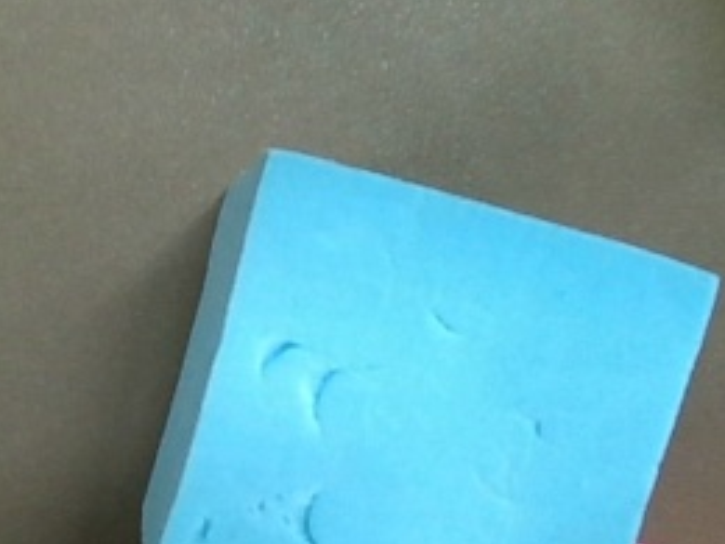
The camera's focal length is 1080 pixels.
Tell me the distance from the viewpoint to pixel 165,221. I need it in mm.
187 mm
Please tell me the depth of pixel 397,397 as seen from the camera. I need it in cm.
13.5 cm
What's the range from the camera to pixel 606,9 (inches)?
7.9 in
